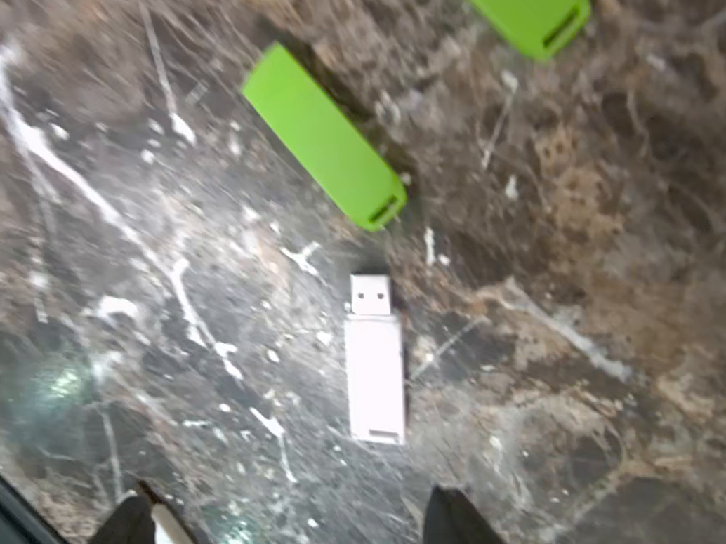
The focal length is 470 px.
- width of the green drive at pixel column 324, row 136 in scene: 1.9 cm.
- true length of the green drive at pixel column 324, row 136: 5.9 cm.
